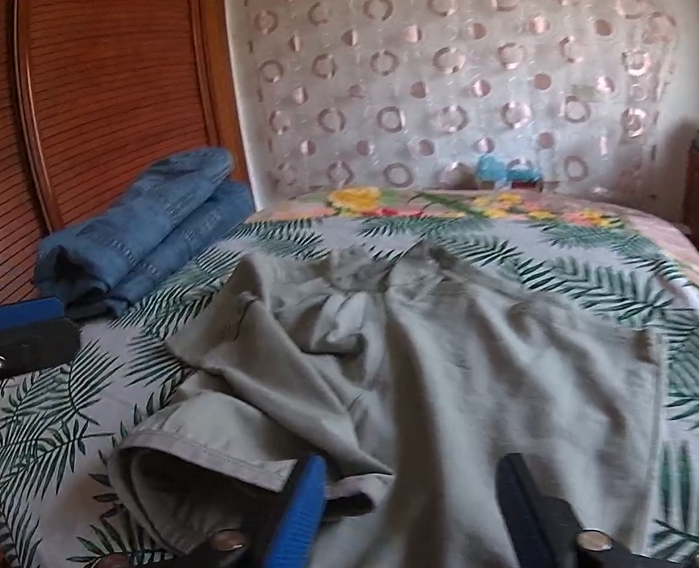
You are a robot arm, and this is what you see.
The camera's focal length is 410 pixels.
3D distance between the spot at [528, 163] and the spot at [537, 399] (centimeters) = 194.8
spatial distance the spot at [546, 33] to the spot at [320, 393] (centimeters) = 201.7
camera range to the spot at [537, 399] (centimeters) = 18.1
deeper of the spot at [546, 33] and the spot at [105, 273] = spot at [546, 33]
